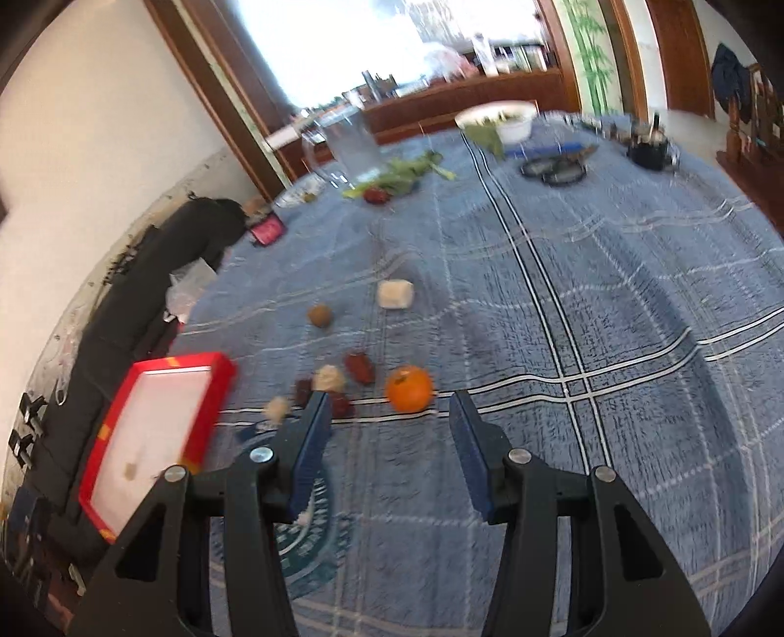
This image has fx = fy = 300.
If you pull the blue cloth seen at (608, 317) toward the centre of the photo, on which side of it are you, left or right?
Left.
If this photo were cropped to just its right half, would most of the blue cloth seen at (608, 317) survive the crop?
Yes.
